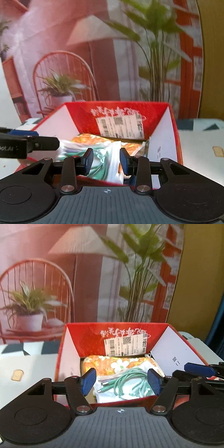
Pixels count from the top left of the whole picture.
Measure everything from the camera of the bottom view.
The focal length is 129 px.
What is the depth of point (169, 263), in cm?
50.8
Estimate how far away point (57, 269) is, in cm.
40.0
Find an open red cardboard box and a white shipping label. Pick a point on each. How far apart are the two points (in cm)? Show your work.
Open red cardboard box: pixel (89, 341), depth ≈ 33.7 cm
White shipping label: pixel (125, 346), depth ≈ 37.3 cm
Gap in the image plane ≈ 9.9 cm
Depth gap = 37.3 - 33.7 = 3.6 cm
Total distance = √(gap in the image plane² + depth gap²) = √(9.9² + 3.6²) = 10.5 cm
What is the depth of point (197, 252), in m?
0.46
